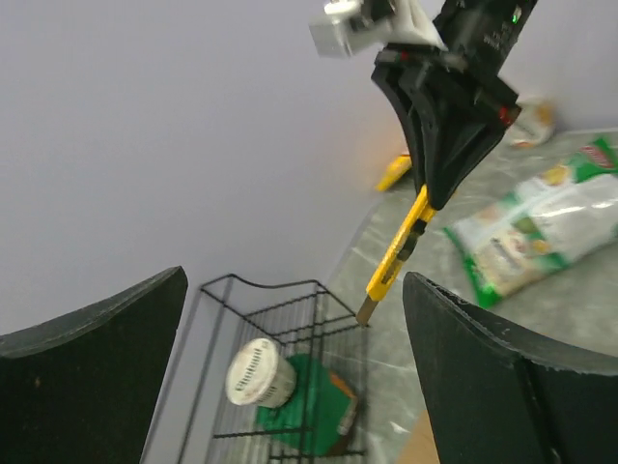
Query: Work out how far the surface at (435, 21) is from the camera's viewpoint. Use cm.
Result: 26.7 centimeters
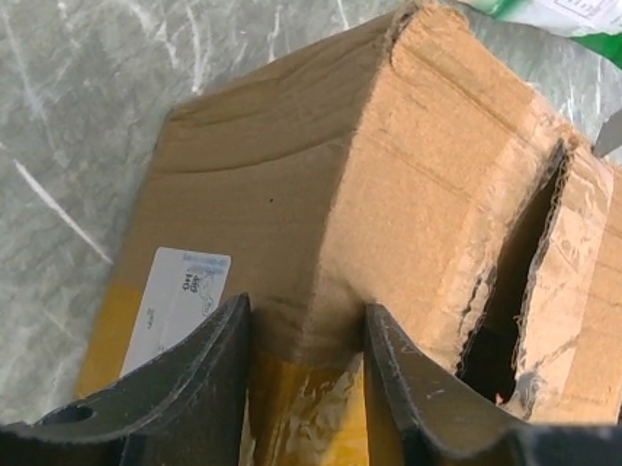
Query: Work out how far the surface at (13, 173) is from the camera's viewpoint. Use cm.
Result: 25.4 centimeters
